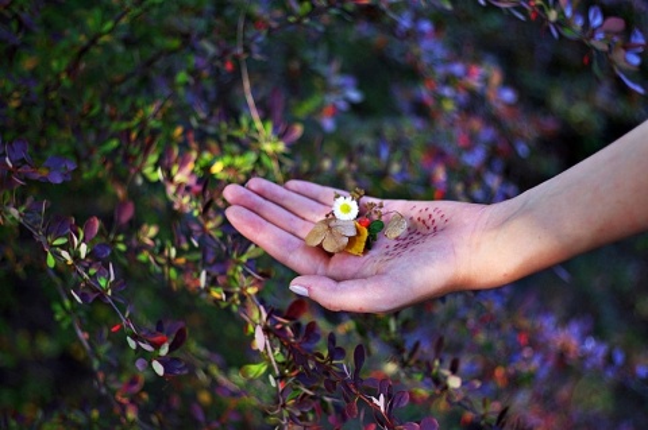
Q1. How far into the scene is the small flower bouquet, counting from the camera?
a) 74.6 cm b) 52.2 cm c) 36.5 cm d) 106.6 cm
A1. a)

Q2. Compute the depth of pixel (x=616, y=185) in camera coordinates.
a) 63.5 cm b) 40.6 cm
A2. a)

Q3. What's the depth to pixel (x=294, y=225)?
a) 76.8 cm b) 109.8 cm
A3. a)

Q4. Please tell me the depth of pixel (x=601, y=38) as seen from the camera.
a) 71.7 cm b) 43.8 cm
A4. a)

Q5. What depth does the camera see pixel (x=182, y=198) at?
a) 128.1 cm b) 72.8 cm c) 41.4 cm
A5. b)

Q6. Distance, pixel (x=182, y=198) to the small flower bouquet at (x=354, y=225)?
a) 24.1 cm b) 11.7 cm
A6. b)

